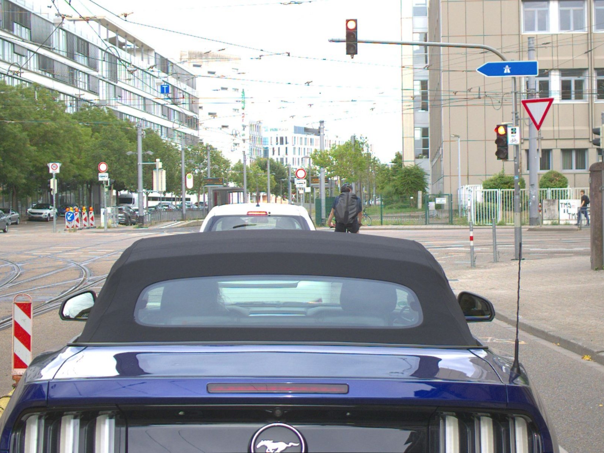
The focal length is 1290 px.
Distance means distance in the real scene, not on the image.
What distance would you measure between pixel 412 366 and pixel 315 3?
935 inches

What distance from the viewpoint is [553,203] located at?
73.6 m

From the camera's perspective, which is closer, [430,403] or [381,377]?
[430,403]

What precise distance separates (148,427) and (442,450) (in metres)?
0.82

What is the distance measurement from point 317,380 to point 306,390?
0.16 feet

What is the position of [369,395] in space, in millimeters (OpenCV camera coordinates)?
(194, 483, 3721)

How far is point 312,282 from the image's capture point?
4.49 meters

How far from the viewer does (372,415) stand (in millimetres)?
3610

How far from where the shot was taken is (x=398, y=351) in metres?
4.23

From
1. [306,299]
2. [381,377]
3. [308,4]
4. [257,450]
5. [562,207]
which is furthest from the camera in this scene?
[562,207]

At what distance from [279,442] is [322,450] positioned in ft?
0.52

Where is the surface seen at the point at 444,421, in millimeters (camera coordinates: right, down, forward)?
(394, 536, 3589)

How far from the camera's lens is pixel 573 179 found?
241ft

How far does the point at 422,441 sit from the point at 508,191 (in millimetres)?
71026

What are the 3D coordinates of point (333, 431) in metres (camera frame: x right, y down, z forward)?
(0.09, 0.57, 3.60)

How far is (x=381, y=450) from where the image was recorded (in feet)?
11.8

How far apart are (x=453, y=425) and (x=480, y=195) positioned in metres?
67.9

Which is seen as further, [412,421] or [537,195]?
[537,195]

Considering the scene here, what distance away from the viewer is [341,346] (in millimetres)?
4151

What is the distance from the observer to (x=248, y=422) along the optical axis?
3576 millimetres

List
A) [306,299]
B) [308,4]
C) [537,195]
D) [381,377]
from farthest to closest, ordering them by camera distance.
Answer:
1. [537,195]
2. [308,4]
3. [306,299]
4. [381,377]

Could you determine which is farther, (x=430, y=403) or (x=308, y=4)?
(x=308, y=4)

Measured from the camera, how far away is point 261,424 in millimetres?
3638
